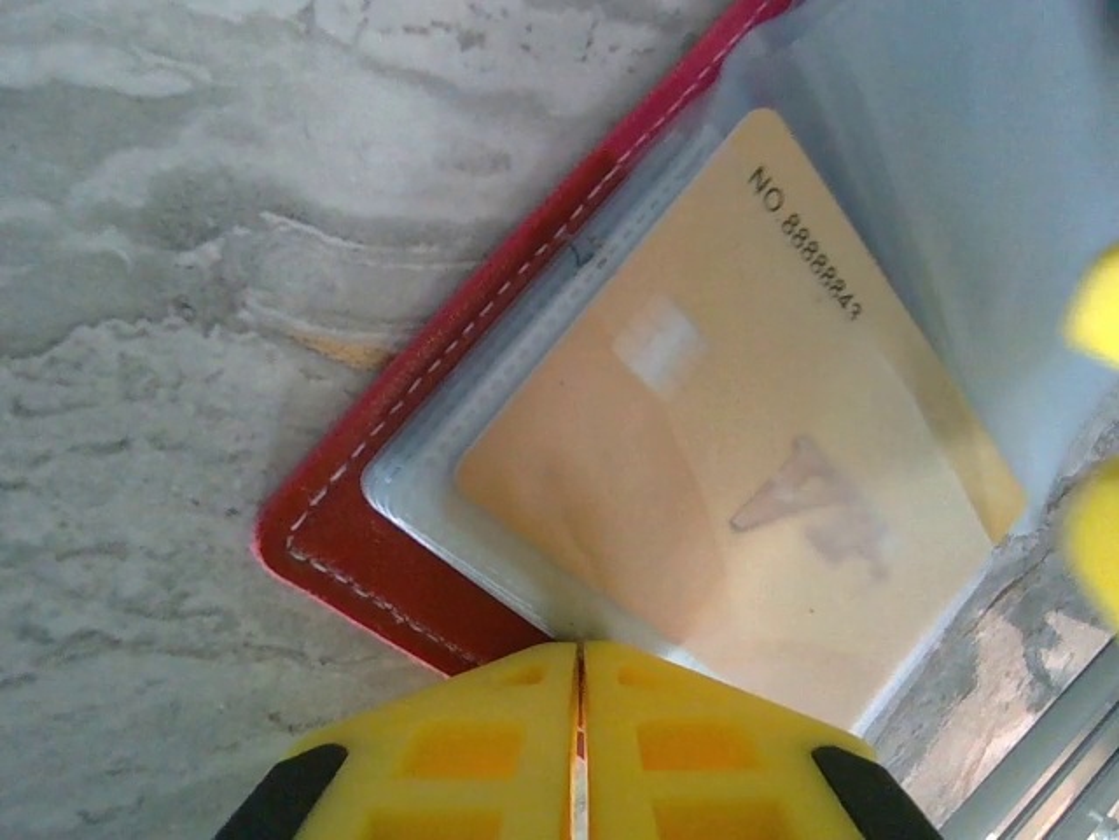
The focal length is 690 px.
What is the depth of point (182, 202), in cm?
6.1
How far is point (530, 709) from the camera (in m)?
0.070
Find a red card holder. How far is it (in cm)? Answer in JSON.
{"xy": [320, 538], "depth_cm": 7.3}
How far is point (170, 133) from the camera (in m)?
0.059
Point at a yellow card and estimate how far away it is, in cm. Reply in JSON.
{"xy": [743, 447], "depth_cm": 8.8}
